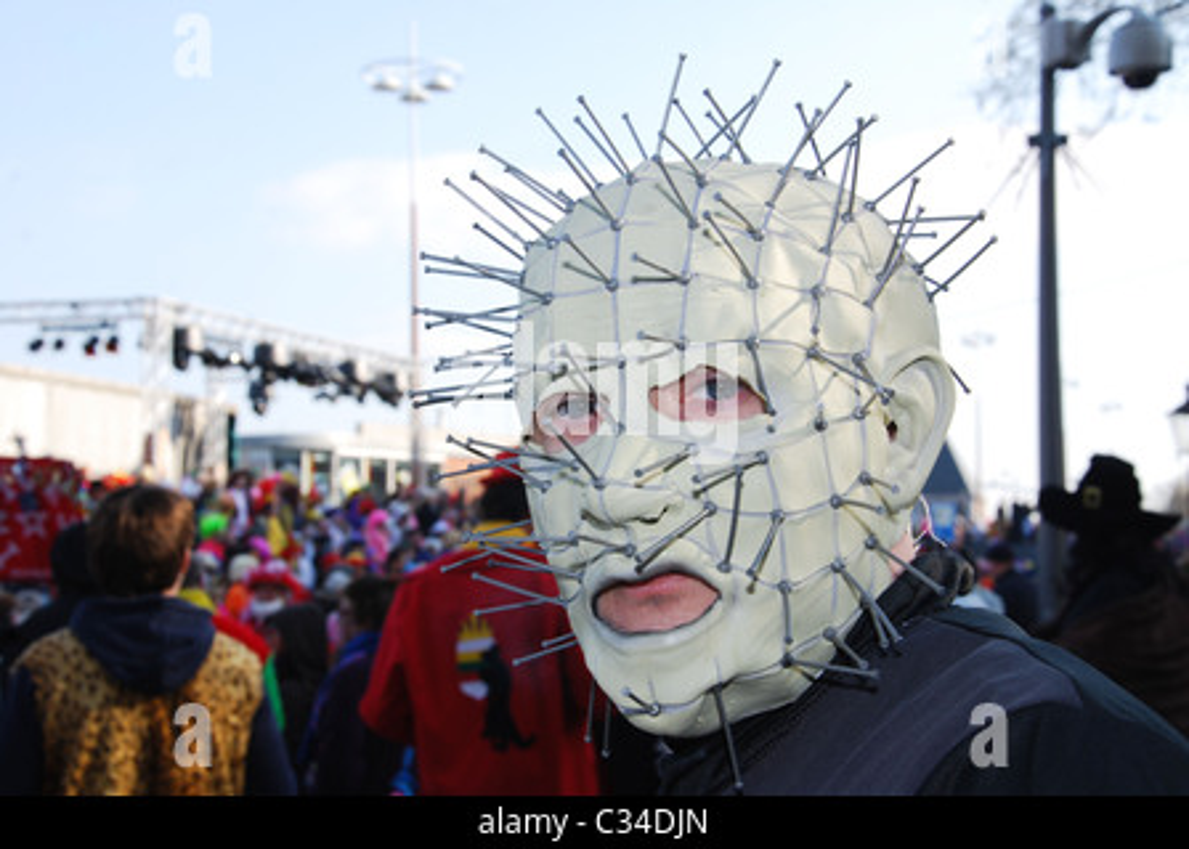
the spot at <813, 529> distance from the mask mouth opening located at <654, 603>: 8.1 cm
the mask eye hole located at <707, 396>–the white pinhead mask located at <720, 428> distance: 1.9 cm
the white pinhead mask camera depth: 81.8 cm
depth at the mask eye hole located at <707, 396>: 82.9 cm
the mask mouth opening camera range: 82.0 cm
camera range to the spot at <587, 285>: 84.9 cm
camera range to the spot at <863, 346>: 83.8 cm
